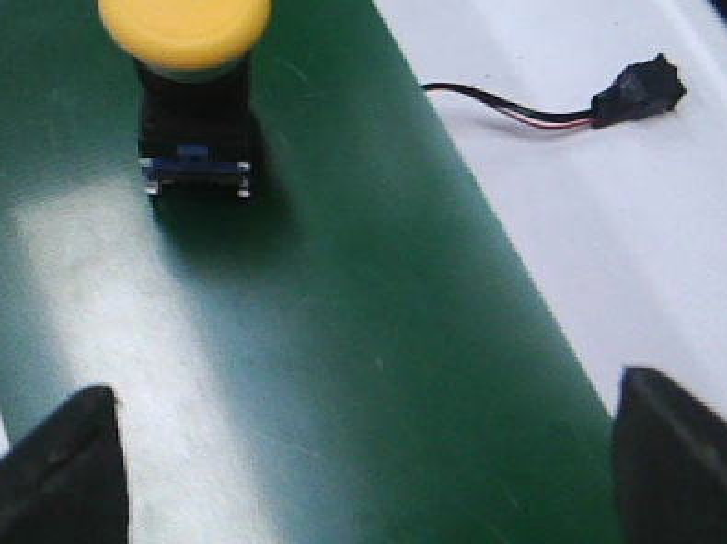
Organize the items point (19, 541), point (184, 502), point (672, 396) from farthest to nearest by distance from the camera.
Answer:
1. point (184, 502)
2. point (672, 396)
3. point (19, 541)

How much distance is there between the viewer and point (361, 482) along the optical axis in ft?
0.78

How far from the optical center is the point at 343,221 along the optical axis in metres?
0.26

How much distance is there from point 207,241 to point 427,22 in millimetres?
171

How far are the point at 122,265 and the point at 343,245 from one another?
6.2 centimetres

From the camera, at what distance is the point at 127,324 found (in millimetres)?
245

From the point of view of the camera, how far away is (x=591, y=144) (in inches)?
14.42

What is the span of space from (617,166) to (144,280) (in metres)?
0.20

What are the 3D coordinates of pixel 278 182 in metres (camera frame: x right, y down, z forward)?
(-0.025, -0.026, 0.266)

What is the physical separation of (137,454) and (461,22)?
0.23 metres

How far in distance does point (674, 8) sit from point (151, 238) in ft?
0.88

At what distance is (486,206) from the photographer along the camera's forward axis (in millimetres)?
270

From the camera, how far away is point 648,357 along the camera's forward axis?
0.34m

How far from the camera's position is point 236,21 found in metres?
0.19

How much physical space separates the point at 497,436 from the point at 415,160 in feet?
0.28

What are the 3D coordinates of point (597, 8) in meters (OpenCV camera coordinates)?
(0.103, -0.117, 0.394)

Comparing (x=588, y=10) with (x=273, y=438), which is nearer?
(x=273, y=438)

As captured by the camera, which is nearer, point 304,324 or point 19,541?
point 19,541

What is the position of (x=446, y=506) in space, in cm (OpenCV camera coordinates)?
(2.1, 5.9, 23.7)

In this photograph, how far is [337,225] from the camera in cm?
26.2

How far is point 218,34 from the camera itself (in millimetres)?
185

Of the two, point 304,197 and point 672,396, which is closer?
point 672,396

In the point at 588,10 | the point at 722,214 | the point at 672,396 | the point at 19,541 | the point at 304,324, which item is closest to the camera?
the point at 19,541
